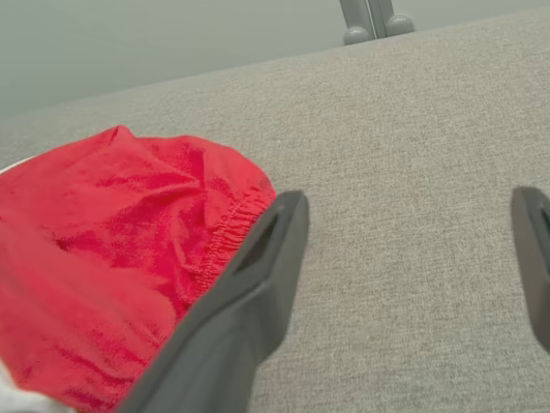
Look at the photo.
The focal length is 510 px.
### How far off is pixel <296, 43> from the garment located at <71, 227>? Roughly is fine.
52cm

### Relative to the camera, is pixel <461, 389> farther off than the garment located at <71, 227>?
No

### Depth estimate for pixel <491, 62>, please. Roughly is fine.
32cm

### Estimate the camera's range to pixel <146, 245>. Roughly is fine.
26cm

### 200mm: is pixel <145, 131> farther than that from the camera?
Yes

